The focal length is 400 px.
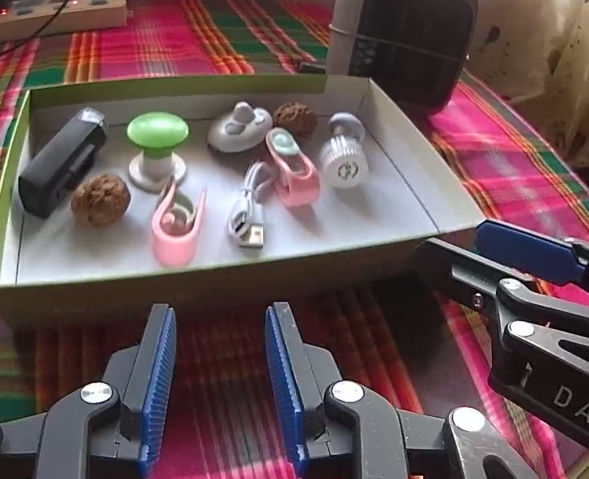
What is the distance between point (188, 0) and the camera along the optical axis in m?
0.44

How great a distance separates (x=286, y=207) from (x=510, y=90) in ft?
2.27

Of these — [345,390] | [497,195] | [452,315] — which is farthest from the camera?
[497,195]

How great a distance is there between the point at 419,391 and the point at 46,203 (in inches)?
7.88

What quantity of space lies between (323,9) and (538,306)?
53.4cm

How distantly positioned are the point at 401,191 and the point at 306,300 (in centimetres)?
11.2

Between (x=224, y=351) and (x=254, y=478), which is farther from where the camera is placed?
(x=224, y=351)

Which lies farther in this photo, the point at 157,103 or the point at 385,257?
the point at 157,103

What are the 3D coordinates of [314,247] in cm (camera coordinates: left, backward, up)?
(-1.0, -21.1, -0.4)

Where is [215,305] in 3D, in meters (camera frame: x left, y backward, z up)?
(0.033, -0.168, -0.028)

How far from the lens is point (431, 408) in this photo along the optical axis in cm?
16.9

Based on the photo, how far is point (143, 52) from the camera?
1.046 ft

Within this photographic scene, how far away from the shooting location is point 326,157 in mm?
234

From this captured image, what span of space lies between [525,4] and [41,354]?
869 mm

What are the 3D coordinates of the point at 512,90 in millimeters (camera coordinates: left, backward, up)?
(-447, -680, 279)

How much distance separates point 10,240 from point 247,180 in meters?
0.13

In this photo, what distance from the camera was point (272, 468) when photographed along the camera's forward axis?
0.14 metres

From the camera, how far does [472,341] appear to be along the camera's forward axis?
0.20 metres

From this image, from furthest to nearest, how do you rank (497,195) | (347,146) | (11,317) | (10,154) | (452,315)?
(497,195) > (347,146) > (452,315) > (10,154) > (11,317)

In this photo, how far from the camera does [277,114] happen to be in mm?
246

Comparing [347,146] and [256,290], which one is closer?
[256,290]

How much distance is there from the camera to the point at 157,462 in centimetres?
12.7

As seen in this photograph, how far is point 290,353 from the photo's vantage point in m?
0.10
